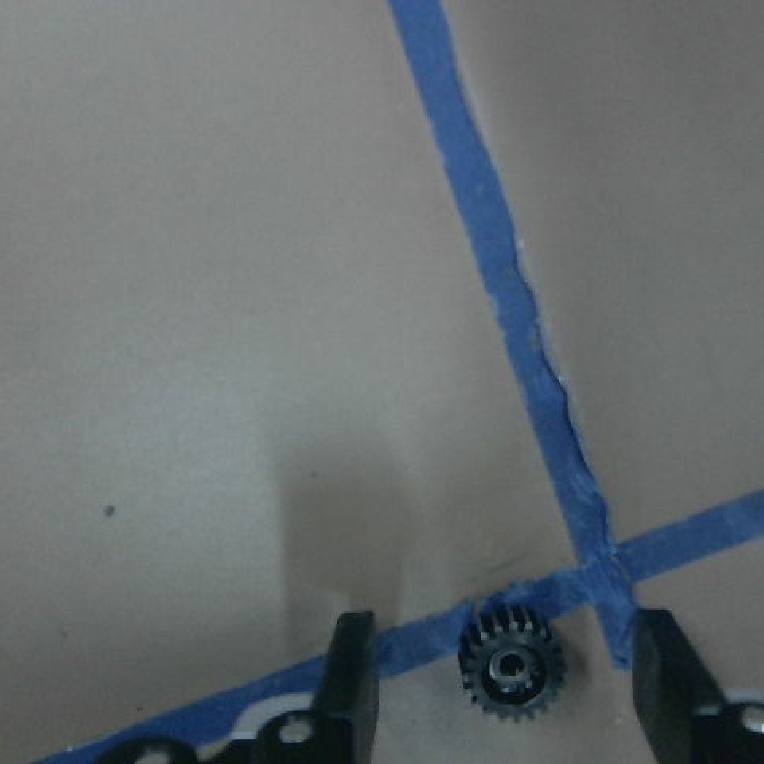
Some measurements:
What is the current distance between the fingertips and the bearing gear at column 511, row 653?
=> 0.6 centimetres
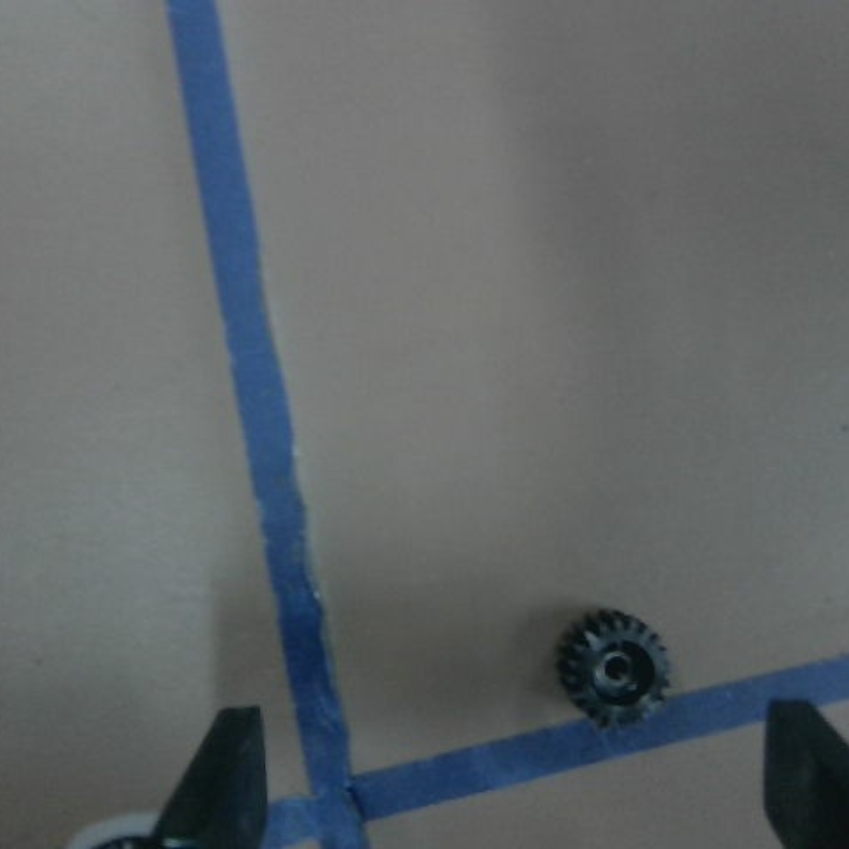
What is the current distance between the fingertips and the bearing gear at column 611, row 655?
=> 2.6 centimetres
